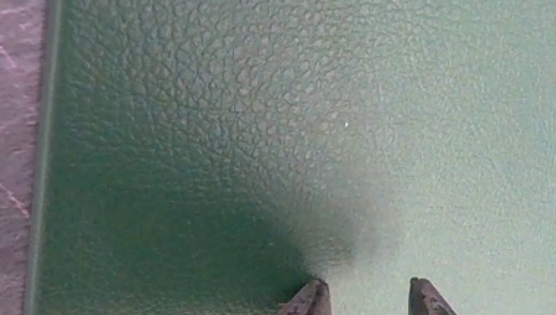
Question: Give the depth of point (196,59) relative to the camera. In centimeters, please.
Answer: 10.8 cm

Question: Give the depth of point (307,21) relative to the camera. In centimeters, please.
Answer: 11.6 cm

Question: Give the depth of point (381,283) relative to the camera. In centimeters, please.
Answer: 16.3 cm

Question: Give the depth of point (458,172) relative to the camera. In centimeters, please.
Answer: 15.9 cm

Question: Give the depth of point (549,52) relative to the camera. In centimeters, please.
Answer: 15.7 cm

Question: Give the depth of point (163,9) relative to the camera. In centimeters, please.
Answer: 10.1 cm

